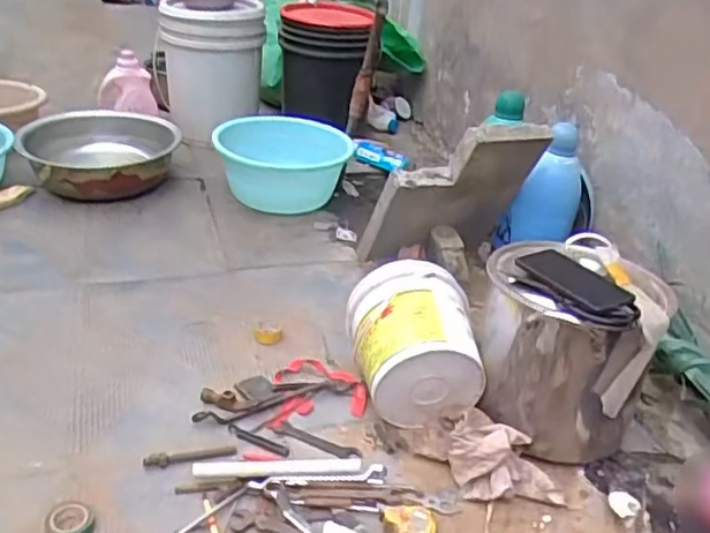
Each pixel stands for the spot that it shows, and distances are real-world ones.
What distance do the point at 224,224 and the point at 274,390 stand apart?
21.26 inches

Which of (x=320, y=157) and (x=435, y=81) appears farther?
(x=435, y=81)

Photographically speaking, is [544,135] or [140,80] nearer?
[544,135]

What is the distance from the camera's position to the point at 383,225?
4.630 ft

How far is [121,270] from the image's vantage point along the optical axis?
1322 mm

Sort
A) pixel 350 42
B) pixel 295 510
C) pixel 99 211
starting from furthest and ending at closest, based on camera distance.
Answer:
1. pixel 350 42
2. pixel 99 211
3. pixel 295 510

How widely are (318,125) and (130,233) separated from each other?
0.558 meters

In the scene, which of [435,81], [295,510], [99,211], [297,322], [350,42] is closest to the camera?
[295,510]

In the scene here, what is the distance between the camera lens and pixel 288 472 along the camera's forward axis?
36.98 inches

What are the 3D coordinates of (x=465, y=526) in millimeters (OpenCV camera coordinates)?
(148, 350, 917)

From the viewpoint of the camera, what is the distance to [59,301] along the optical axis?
1217mm

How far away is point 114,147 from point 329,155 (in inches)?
20.35

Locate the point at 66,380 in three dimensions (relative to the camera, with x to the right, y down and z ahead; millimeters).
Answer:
(-448, 176, 1056)

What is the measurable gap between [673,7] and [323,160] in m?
0.841

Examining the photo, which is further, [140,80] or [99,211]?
[140,80]

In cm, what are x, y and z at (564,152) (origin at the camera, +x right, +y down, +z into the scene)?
(42.5, -23.1, 138.4)

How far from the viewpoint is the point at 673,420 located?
3.762 ft

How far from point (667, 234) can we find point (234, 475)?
2.929 feet

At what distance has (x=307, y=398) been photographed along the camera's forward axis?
1091 mm

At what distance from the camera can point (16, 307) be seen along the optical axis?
1.189m

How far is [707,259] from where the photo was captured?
118.8 centimetres

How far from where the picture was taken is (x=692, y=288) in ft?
3.984

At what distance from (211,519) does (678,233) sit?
945mm
